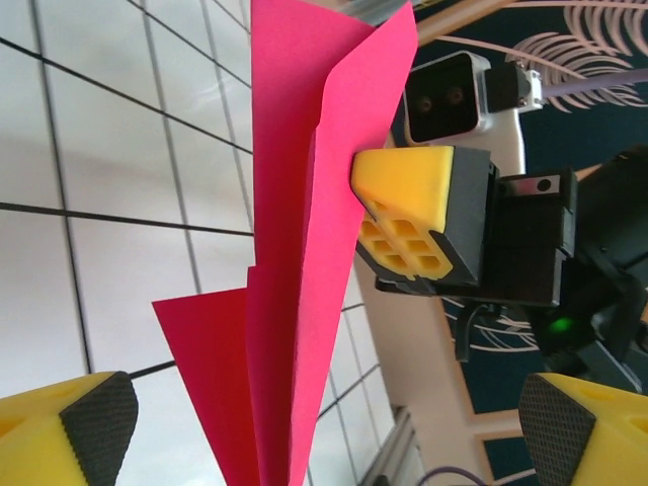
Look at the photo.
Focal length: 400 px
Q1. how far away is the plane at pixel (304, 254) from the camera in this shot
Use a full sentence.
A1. From the viewpoint of this photo, the plane at pixel (304, 254) is 124mm away.

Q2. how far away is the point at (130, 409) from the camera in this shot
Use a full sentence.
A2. From the viewpoint of this photo, the point at (130, 409) is 92mm away.

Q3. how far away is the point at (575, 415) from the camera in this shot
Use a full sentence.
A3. From the viewpoint of this photo, the point at (575, 415) is 73mm away.

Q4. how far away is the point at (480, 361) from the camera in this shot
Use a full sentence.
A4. From the viewpoint of this photo, the point at (480, 361) is 681mm away.

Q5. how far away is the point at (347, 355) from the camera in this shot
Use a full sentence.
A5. From the viewpoint of this photo, the point at (347, 355) is 544mm away.

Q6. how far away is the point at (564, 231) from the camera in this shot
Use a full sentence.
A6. From the viewpoint of this photo, the point at (564, 231) is 172mm away.

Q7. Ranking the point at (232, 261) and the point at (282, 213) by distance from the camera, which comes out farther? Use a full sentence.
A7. Given the point at (232, 261) and the point at (282, 213), the farther one from the lens is the point at (232, 261).

